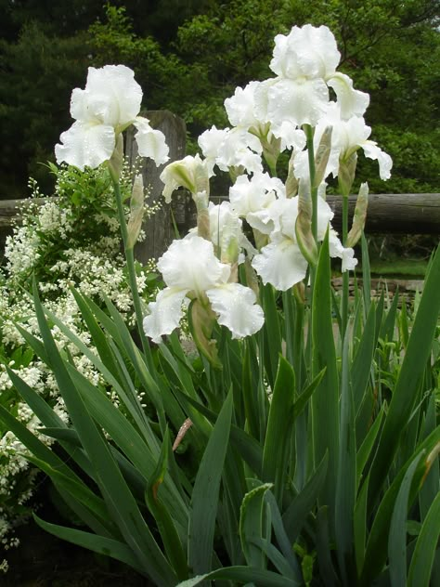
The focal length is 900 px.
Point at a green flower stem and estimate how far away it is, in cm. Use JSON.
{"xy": [131, 269], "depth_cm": 105.7}
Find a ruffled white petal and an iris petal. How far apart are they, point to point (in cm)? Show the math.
Ruffled white petal: pixel (192, 266), depth ≈ 103.0 cm
Iris petal: pixel (237, 308), depth ≈ 100.4 cm
Difference across the image ≈ 7.0 cm
Depth difference = 103.0 - 100.4 = 2.6 cm
Total distance = sqrt(difference across the image^2 + depth difference^2) = sqrt(7.0^2 + 2.6^2) = 7.5 cm
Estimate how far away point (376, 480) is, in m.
1.110
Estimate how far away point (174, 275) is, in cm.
103.6
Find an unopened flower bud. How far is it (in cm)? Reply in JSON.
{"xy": [305, 224], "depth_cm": 100.5}
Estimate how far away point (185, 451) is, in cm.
140.0
